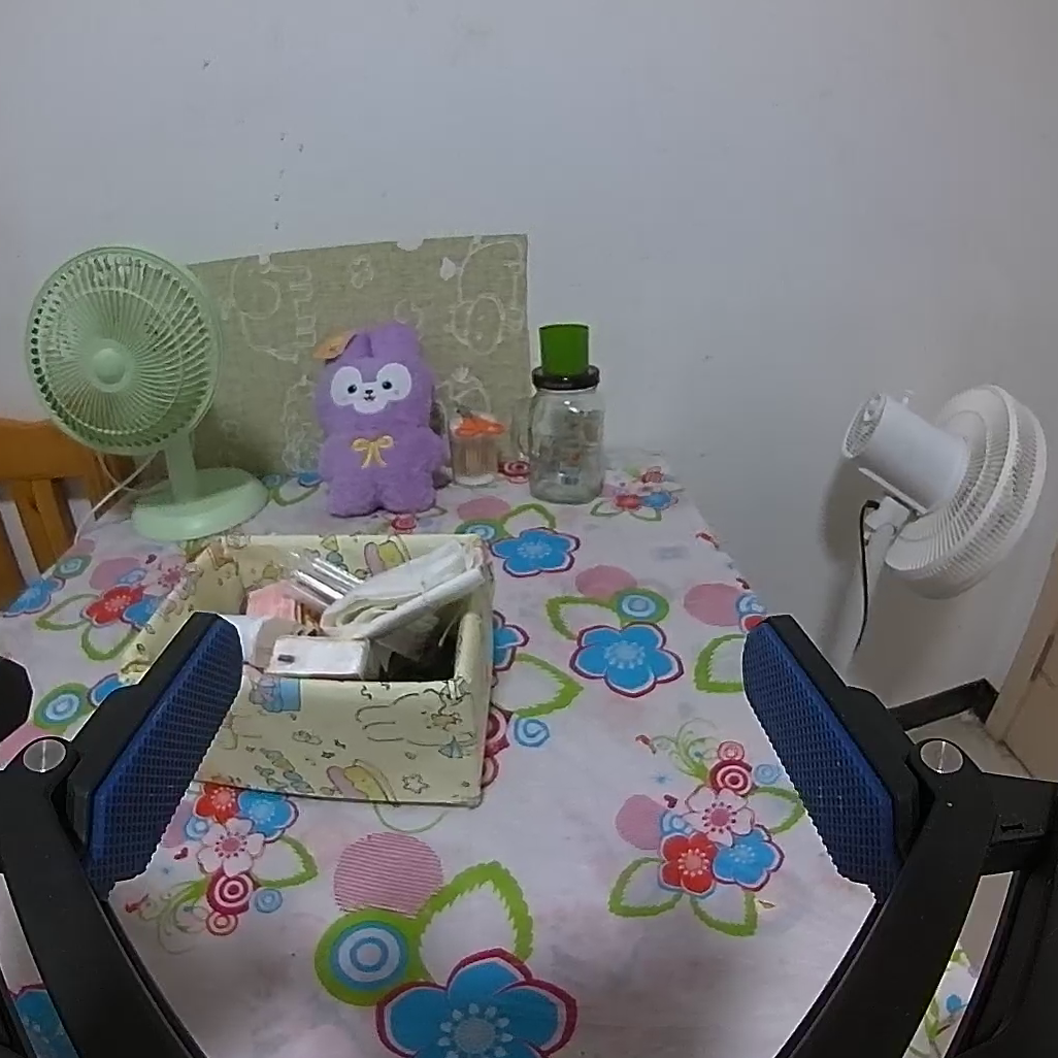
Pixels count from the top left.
Operator: How far into the scene is the green lid at [561, 338], counting from the camera, in centimetres?
Robot: 64 centimeters
Operator: Estimate the purple plush toy at [378, 459]'s real width, not how big it looks in the image. (in centimetres)
Robot: 12 centimeters
Operator: The box at [309, 738] and the purple plush toy at [378, 459]: which is further from the camera?
Robot: the purple plush toy
Operator: dist the purple plush toy at [378, 459] to the green lid at [561, 338], in centimetres?
Robot: 23 centimeters
